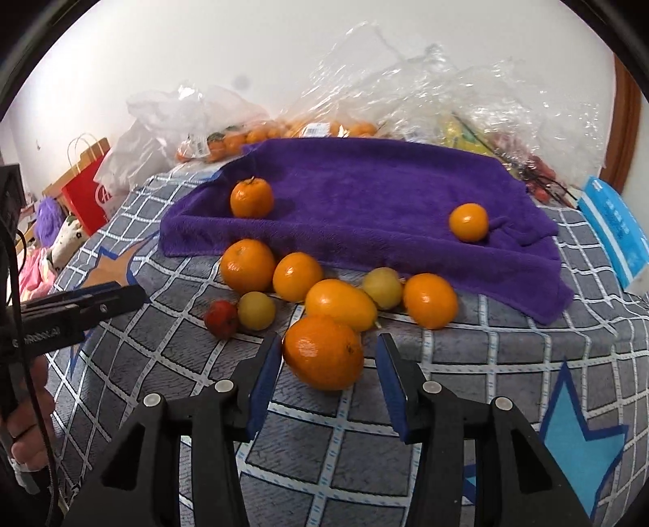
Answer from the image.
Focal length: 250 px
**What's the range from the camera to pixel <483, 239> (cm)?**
Around 18.7 centimetres

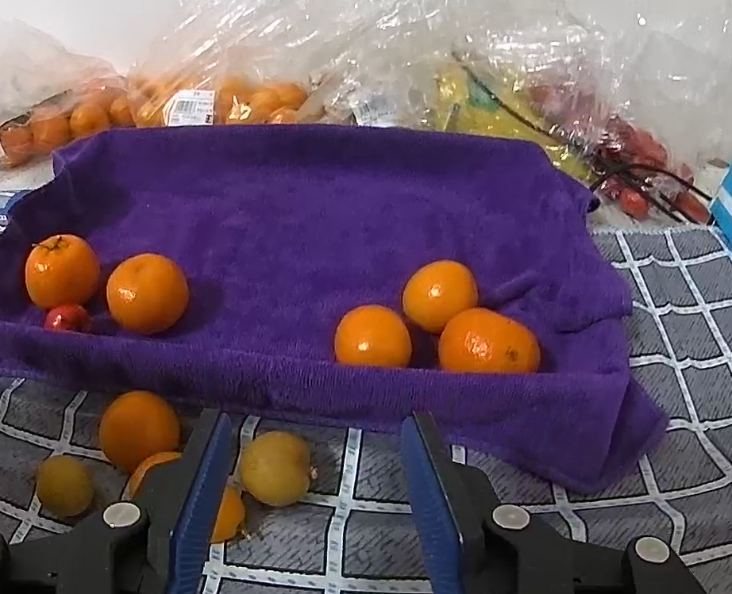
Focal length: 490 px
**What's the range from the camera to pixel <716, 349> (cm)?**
Around 22.5 centimetres

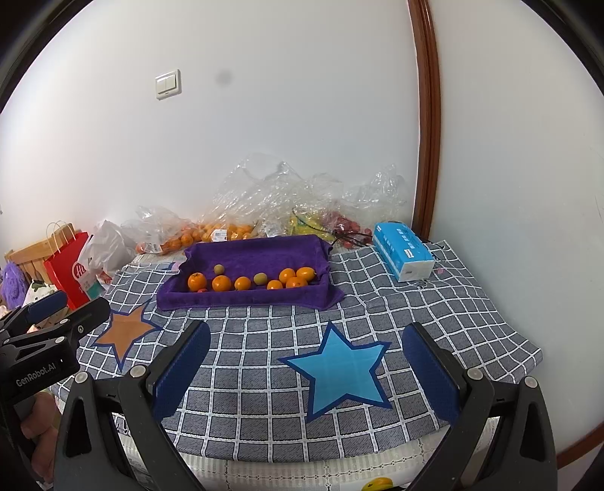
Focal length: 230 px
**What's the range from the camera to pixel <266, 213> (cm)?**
Around 63.9 centimetres

